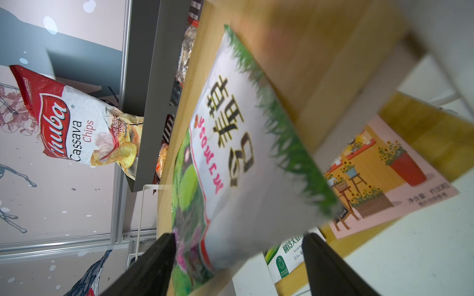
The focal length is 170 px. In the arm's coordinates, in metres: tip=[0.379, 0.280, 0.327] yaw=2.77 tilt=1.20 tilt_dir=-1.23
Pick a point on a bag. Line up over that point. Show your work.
Bag: pixel (89, 134)
Where the gripper would land: (421, 219)
Offset right in the image ≈ -0.303 m
Offset up in the image ≈ 0.135 m
Image right, in the arm's axes = (cos(yaw), sin(yaw)) = (cos(2.77), sin(2.77)) = (-0.932, 0.363)
Image up, in the arm's axes = (-sin(yaw), cos(yaw)) = (-0.363, -0.932)
Move = offset right × image right + offset up × image up = -0.303 × (-0.932, 0.363) + 0.135 × (-0.363, -0.932) = (0.233, -0.236) m
Target = tip + move = (0.379, 0.280) + (0.233, -0.236) = (0.612, 0.044) m
Length of the move = √(0.233² + (-0.236)²) = 0.332 m
Lined up before moving (within 0.02 m)? 0.332 ≥ 0.02, so no
